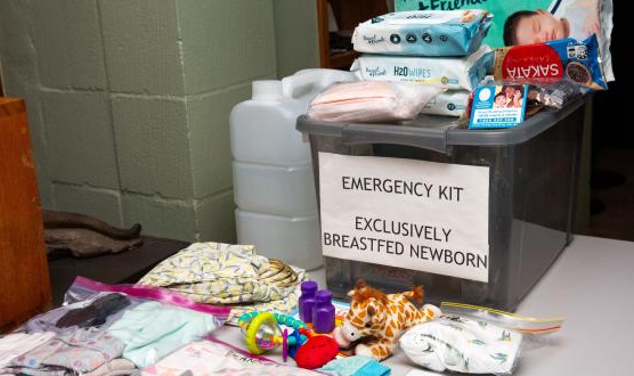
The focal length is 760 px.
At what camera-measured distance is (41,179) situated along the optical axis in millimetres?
2029

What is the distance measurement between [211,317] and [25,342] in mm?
298

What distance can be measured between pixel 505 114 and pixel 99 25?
3.44 ft

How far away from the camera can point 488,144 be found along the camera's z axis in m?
1.16

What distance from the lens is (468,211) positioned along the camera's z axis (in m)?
1.22

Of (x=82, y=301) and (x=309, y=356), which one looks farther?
(x=82, y=301)

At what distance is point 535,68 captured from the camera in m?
1.36

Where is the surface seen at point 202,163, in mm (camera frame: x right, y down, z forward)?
(-269, -57, 1787)

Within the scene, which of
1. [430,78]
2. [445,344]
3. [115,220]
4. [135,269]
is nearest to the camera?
[445,344]

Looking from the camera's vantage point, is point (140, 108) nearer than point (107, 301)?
No

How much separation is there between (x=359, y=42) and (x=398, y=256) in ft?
1.31

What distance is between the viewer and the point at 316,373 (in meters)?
1.11

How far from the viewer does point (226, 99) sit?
1.81 m

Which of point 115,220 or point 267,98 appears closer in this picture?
point 267,98

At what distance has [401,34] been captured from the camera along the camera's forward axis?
1337 mm

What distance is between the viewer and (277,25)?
1940mm

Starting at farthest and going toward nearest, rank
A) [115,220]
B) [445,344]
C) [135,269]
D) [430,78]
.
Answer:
[115,220]
[135,269]
[430,78]
[445,344]

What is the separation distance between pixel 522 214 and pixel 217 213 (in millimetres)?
825

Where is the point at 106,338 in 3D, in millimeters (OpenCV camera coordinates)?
(-330, 237, 1194)

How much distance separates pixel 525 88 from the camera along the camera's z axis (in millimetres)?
1208

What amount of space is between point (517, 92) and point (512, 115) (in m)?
0.05

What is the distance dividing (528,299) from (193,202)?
32.1 inches

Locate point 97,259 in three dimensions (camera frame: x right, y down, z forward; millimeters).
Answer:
(-477, 155, 1653)
